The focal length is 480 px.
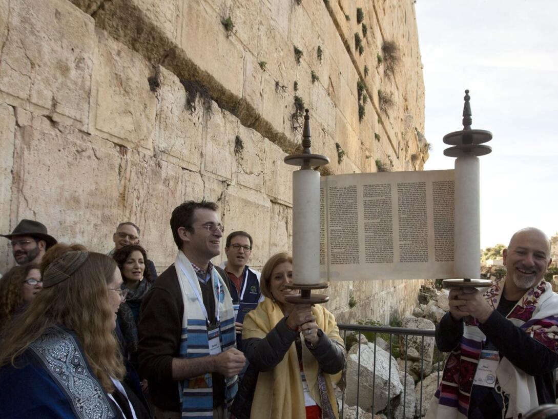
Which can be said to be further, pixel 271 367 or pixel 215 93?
pixel 215 93

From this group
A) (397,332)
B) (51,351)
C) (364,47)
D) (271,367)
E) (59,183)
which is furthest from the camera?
(364,47)

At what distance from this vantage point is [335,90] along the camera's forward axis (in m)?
8.64

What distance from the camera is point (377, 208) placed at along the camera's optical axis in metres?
2.22

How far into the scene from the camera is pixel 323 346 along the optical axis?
7.76 feet

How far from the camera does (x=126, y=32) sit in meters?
3.53

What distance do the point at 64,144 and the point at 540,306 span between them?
283 cm

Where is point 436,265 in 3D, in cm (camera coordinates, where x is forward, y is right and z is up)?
(214, 71, -25)

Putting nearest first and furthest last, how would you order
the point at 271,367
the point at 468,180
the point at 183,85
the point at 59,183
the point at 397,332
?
the point at 468,180 < the point at 271,367 < the point at 59,183 < the point at 397,332 < the point at 183,85

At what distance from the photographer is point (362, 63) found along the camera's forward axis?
35.0 ft

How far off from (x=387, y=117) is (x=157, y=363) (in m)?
12.9

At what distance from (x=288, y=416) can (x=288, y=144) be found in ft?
14.9

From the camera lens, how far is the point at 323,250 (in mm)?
2276

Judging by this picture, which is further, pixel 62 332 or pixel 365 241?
pixel 365 241

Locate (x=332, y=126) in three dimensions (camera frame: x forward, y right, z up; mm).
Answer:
(8370, 939, 1454)

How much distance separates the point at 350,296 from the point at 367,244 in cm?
732

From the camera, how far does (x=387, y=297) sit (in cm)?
1362

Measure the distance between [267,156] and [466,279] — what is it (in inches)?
165

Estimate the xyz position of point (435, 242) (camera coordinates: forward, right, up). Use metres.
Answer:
(2.15, 0.71, -0.15)

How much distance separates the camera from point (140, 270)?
3.20 meters

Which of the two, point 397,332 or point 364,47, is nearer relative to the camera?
point 397,332

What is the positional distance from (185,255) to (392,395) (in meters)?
3.64

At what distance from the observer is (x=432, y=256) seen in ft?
7.07
